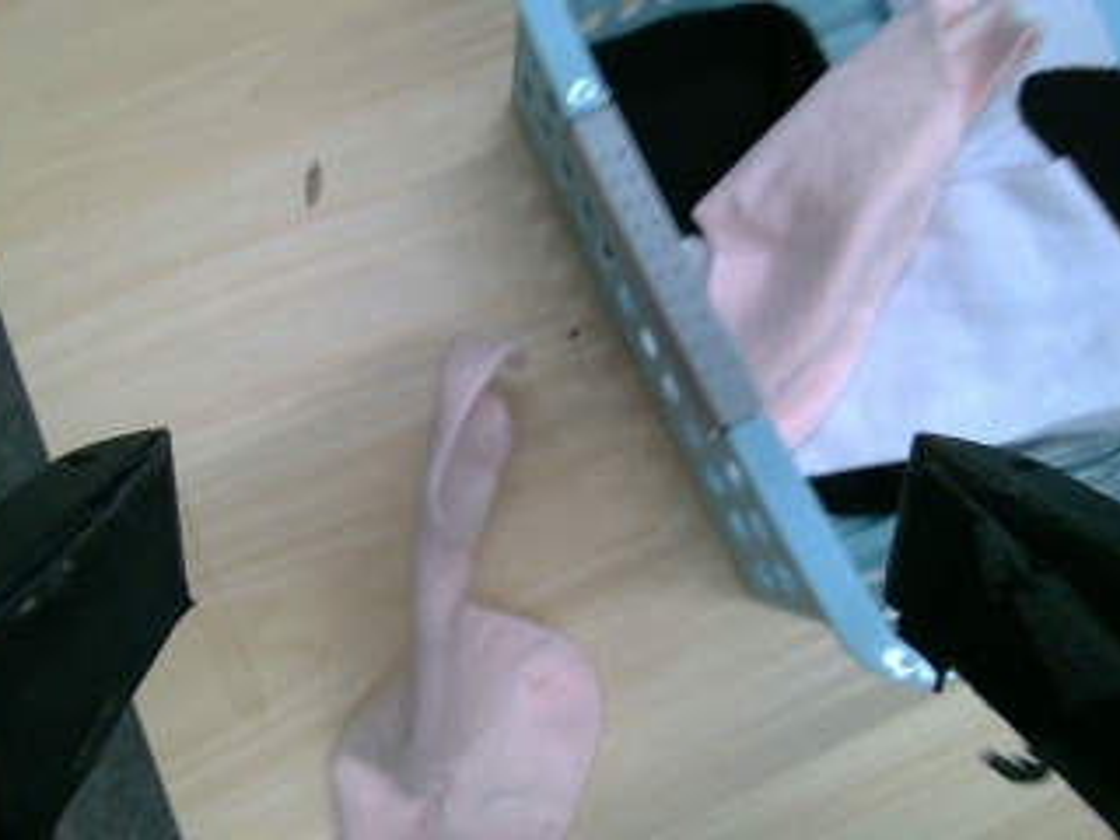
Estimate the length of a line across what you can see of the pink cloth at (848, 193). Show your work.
Actual size ≈ 5.3 cm
Opposite edges: (760, 144), (918, 233)
Size in pixels = √((918 − 760)² + (233 − 144)²) = 181 px
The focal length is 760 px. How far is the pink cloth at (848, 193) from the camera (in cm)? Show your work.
Depth = focal length × actual size ÷ size in pixels = 760 × 5.3 ÷ 181 = 22.3 cm
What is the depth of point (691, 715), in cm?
23.5
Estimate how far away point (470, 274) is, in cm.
25.5
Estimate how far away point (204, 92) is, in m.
0.262
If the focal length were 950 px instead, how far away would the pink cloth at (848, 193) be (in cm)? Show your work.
Depth = focal length × actual size ÷ size in pixels = 950 × 5.3 ÷ 181 = 27.8 cm
